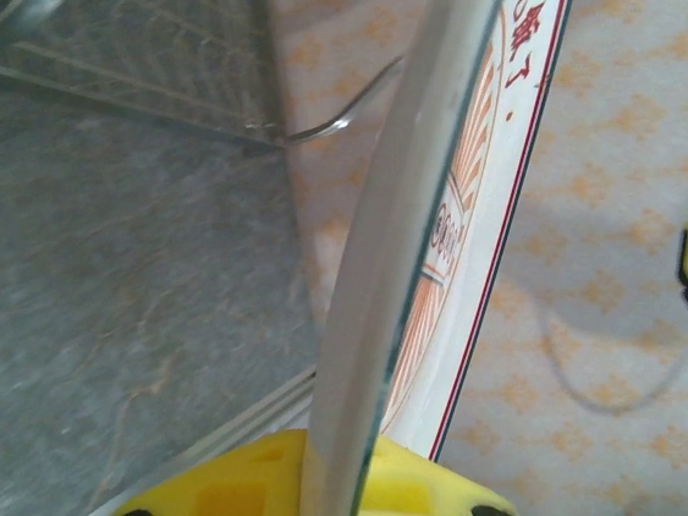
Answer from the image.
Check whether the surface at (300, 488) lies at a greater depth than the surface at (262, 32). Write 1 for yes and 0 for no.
0
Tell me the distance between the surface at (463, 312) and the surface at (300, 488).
124 mm.
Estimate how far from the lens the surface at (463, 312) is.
179 mm.
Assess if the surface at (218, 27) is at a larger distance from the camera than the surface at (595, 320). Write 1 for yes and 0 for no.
0
